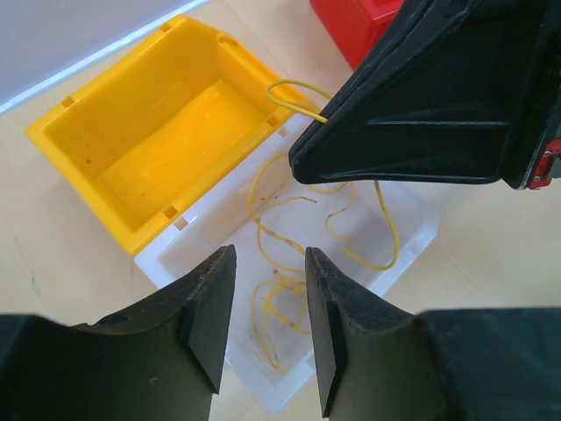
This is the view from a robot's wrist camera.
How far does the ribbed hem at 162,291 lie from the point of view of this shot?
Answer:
not in frame
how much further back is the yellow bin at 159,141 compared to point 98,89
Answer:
2.7 inches
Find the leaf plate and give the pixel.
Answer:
no leaf plate in view
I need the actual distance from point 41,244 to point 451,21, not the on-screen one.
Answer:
12.6 inches
